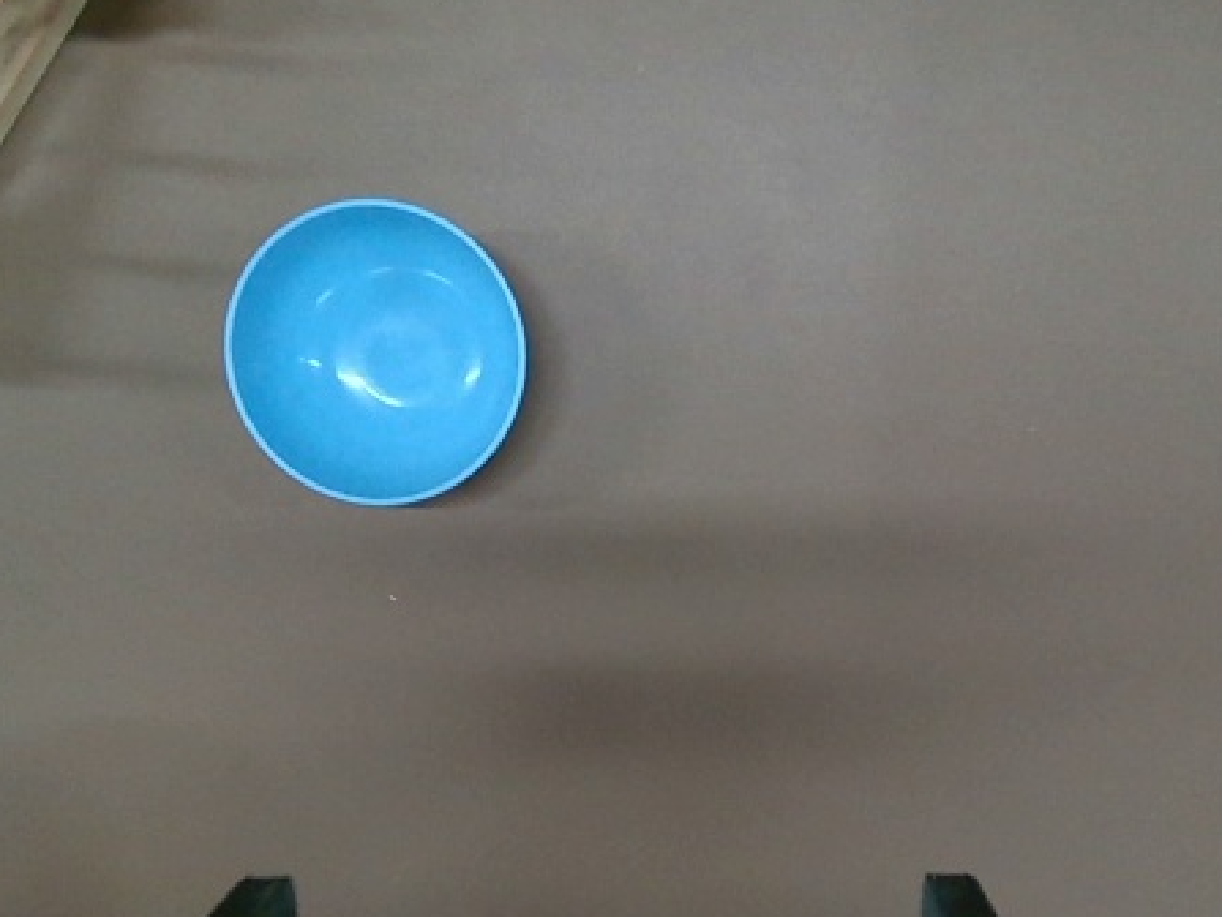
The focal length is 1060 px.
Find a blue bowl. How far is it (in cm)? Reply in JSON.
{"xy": [377, 334], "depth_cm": 50.5}
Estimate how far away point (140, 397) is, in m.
0.52
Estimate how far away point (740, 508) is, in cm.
52.6
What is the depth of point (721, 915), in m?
0.56
